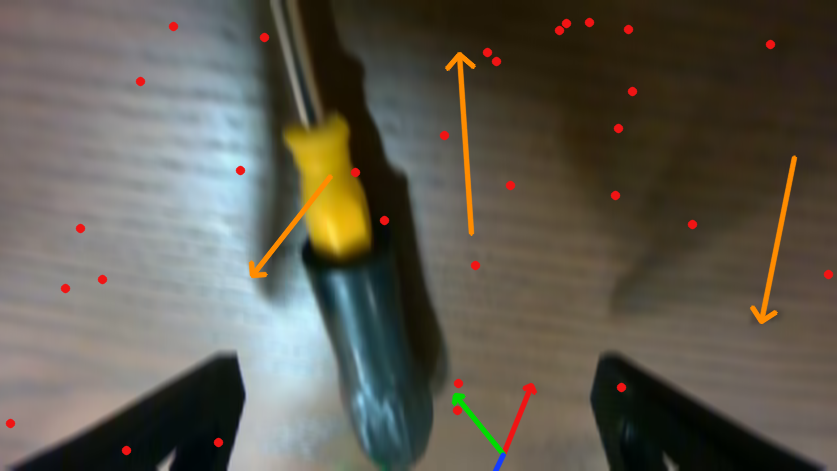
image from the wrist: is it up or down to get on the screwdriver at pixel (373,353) It has to go up to point at the screwdriver at pixel (373,353).
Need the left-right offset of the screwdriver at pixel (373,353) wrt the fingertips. Just about 0.8 cm left.
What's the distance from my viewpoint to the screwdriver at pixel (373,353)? 8.9 cm.
